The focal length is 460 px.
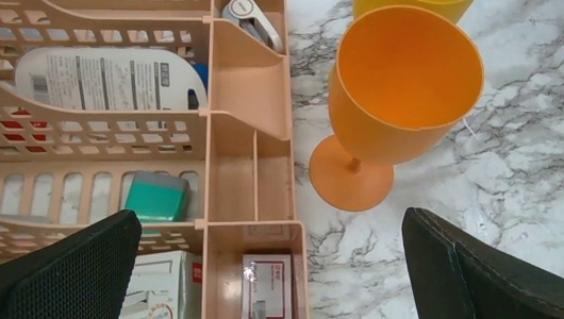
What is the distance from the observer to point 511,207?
0.403 m

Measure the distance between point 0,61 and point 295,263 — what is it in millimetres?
305

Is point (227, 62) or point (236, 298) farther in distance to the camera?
point (227, 62)

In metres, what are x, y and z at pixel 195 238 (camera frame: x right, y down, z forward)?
(-0.059, 0.054, 0.314)

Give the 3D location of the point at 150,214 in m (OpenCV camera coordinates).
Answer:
(-0.100, 0.042, 0.353)

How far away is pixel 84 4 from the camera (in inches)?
17.54

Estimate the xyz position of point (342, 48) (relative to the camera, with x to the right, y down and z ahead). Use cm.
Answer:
(3.4, -6.3, 26.1)

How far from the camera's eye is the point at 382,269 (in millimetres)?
375

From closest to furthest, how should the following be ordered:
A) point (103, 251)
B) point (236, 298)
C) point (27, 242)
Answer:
point (103, 251) → point (27, 242) → point (236, 298)

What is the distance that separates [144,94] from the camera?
14.51 inches

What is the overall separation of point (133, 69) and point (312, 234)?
19.5 centimetres

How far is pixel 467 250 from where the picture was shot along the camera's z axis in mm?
102

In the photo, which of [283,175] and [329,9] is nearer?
[283,175]

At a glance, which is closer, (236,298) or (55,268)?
(55,268)

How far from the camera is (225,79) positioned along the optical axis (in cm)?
40.5

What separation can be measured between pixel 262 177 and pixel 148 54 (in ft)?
0.434

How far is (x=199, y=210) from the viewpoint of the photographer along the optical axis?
38.1cm

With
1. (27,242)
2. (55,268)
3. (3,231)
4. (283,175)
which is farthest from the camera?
(283,175)

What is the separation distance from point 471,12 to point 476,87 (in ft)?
0.903

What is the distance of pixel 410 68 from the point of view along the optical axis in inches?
12.01

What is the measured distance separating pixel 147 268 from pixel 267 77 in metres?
0.194

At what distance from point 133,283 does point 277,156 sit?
6.06 inches

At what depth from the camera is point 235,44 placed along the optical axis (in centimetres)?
38.1
